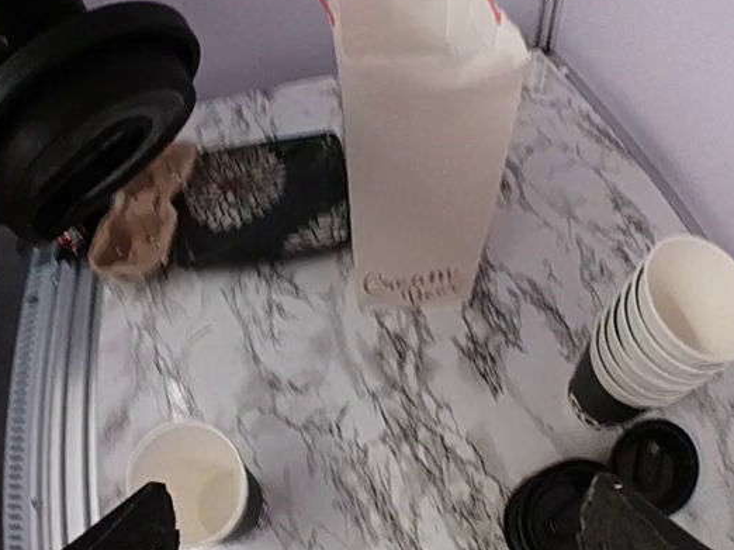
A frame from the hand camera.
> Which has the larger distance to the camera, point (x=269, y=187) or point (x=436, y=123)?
point (x=269, y=187)
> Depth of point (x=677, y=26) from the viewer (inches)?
18.4
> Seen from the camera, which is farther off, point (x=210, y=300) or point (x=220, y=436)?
point (x=210, y=300)
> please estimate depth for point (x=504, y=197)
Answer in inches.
21.8
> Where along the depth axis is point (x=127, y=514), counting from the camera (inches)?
3.0
